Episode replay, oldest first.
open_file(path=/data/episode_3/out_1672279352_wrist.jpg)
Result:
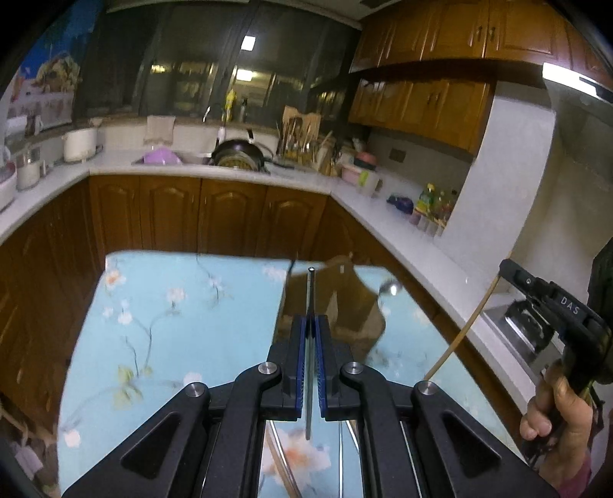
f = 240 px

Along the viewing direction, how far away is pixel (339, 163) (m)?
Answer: 1.68
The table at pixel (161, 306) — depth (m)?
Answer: 0.39
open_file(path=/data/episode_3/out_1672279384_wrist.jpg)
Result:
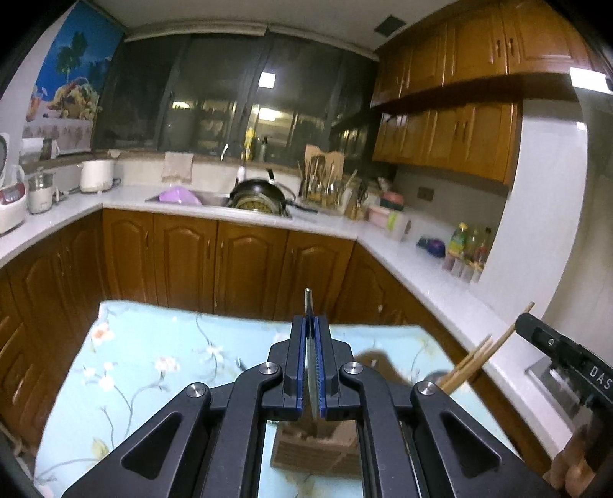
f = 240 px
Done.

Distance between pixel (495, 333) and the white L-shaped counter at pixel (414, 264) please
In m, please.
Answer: 0.50
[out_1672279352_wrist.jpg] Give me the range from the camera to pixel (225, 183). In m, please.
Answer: 1.15
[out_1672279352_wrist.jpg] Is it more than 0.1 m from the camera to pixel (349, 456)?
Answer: Yes.
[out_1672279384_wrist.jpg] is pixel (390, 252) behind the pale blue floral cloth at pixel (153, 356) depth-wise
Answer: Yes.
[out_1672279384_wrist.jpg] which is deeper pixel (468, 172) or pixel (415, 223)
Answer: pixel (415, 223)
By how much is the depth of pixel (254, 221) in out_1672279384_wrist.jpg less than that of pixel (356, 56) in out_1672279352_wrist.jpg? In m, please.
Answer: 0.36
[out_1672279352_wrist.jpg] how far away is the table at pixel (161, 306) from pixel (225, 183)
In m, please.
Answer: 0.91
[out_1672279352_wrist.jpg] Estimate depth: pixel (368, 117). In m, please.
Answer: 1.52
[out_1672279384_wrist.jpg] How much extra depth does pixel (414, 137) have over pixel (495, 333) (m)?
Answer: 0.71
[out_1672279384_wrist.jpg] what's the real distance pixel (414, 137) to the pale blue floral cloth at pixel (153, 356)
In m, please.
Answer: 1.62
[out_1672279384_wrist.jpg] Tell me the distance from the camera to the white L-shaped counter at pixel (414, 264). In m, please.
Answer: 0.99
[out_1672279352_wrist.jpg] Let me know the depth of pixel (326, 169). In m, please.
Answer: 1.66
